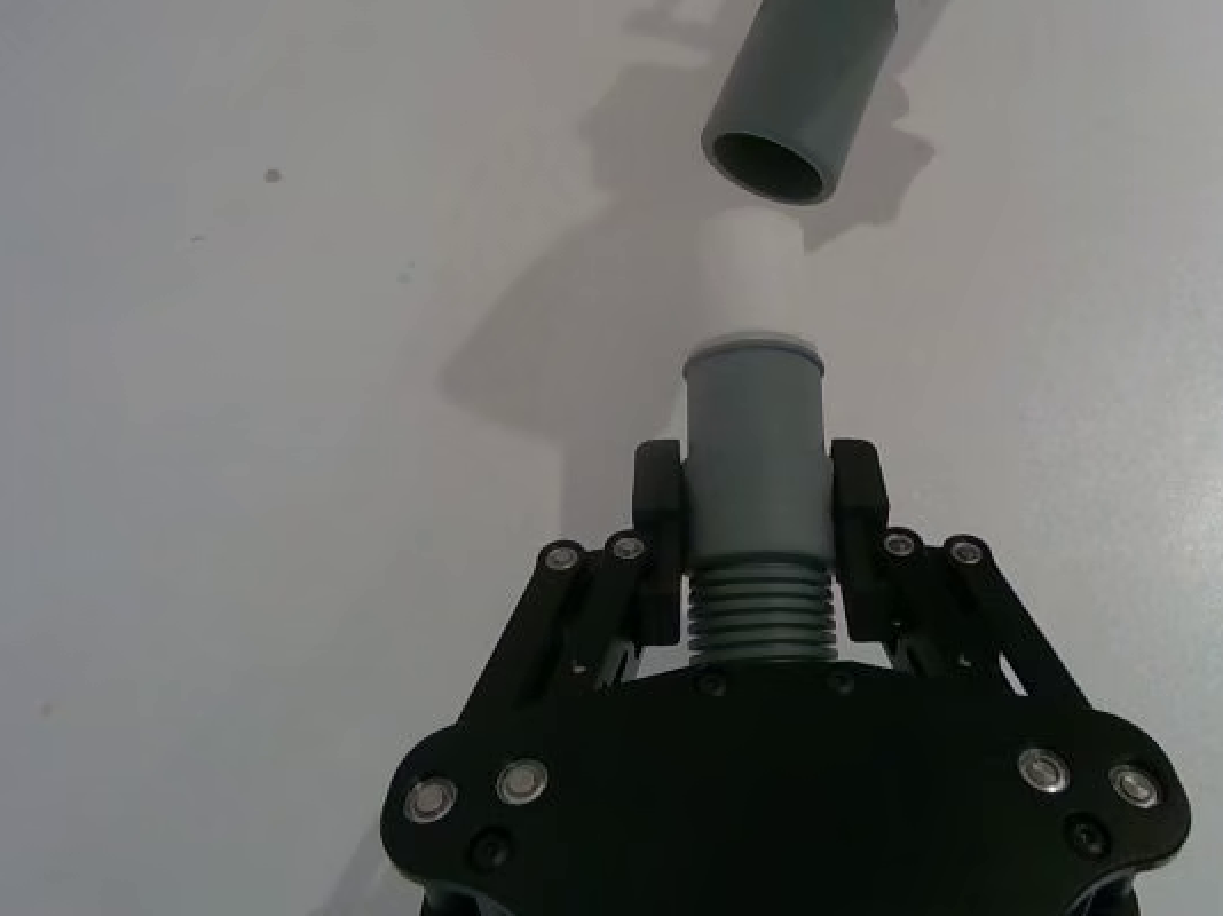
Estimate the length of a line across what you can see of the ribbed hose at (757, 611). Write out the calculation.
Actual size ≈ 2.3 cm
Opposite edges: (691, 614), (833, 608)
Size in pixels = √((833 - 691)² + (614 - 608)²) = 142 px
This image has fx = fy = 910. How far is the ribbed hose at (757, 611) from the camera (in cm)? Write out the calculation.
Distance from the camera = focal length · actual size / size in pixels = 910 · 2.3 / 142 = 14.7 cm
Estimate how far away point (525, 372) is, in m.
0.247
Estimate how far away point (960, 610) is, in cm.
13.8
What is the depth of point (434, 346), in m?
0.248
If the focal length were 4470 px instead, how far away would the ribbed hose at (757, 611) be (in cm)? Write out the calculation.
Distance from the camera = focal length · actual size / size in pixels = 4470 · 2.3 / 142 = 72.4 cm
